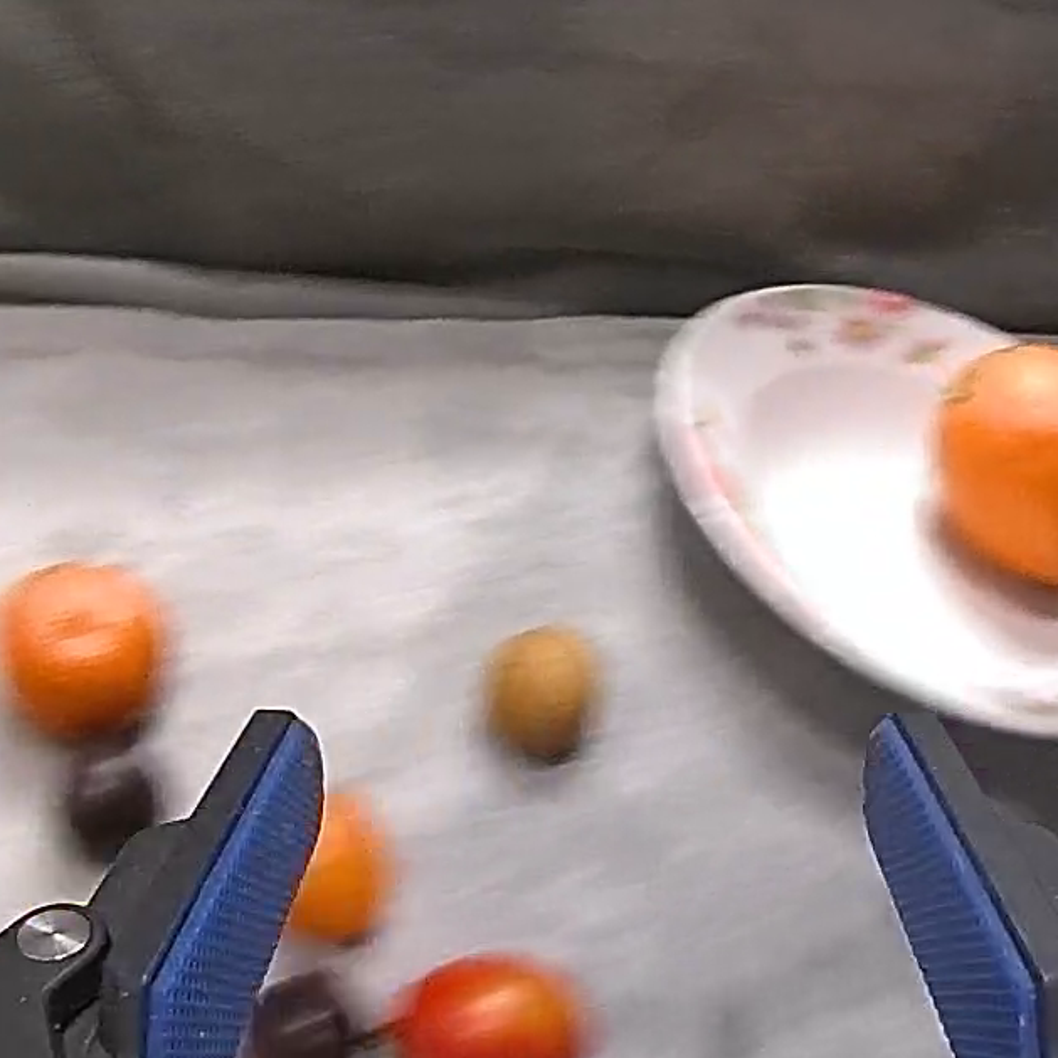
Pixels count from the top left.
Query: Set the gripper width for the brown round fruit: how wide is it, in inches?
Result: 1.0 inches
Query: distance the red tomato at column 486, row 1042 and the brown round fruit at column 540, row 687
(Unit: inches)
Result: 3.1 inches
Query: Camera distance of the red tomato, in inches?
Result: 5.7 inches
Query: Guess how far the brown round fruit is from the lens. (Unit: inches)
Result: 8.2 inches
